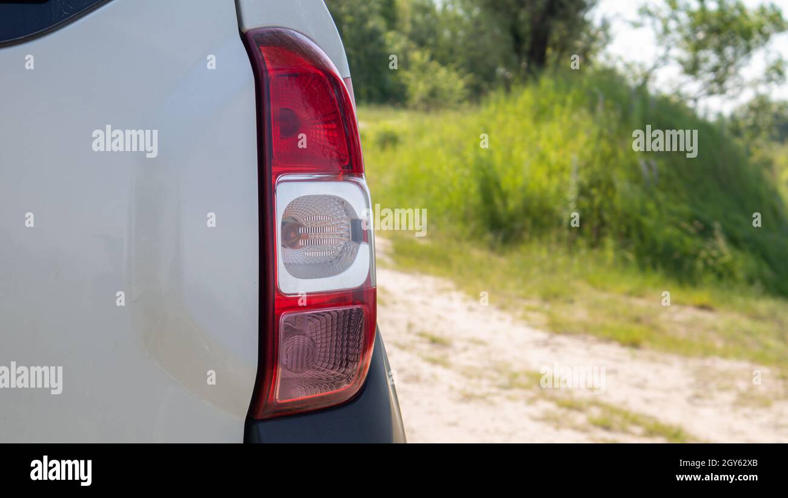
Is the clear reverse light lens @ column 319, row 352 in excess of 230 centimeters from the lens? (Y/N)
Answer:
N
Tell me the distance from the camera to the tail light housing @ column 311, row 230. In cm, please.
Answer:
114.1 centimeters
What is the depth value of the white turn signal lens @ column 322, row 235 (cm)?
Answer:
114.5 centimeters
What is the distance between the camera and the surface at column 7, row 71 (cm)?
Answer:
109.4 centimeters
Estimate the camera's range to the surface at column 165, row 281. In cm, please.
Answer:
109.8 centimeters
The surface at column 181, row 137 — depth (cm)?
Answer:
110.2 centimeters
